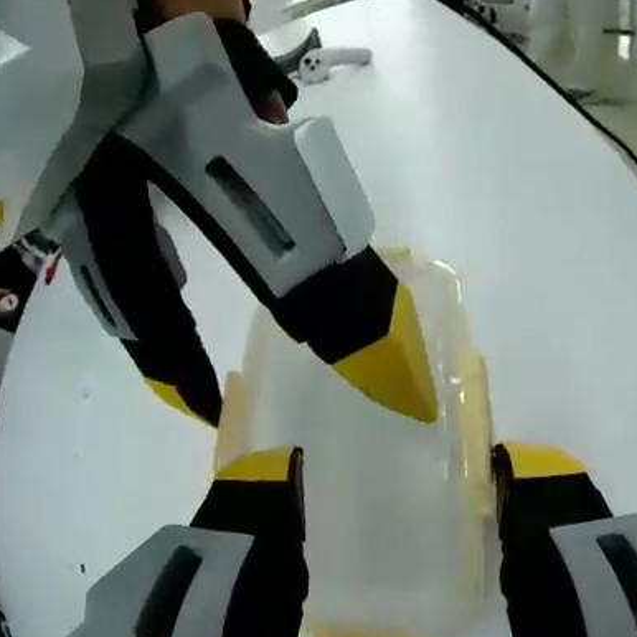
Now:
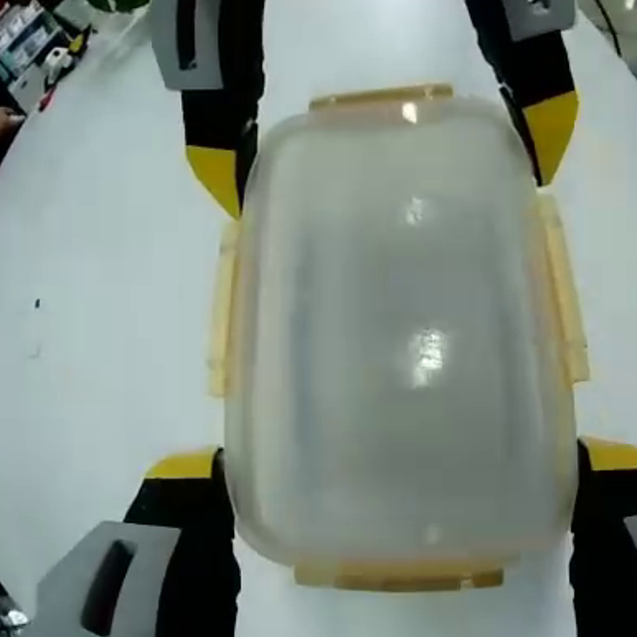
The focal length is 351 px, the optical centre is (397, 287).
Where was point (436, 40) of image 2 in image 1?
[469, 335]
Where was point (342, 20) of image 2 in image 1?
hidden
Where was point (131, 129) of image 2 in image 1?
[126, 410]
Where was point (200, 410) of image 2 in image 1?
out of view
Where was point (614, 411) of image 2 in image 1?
out of view
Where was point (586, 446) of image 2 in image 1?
on the gripper
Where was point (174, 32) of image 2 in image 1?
moved
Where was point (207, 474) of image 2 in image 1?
on the gripper
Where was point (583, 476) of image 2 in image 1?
on the gripper
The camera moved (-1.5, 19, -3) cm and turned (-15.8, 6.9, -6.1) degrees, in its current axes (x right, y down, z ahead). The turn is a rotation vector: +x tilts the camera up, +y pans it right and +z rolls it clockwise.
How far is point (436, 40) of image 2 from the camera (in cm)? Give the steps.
Same point in image 1: (469, 335)
Lens distortion: too large to triangulate
Depth ≈ 25.1 cm
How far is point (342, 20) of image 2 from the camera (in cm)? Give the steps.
Same point in image 1: hidden, so can't triangulate
Depth ≈ 27.7 cm
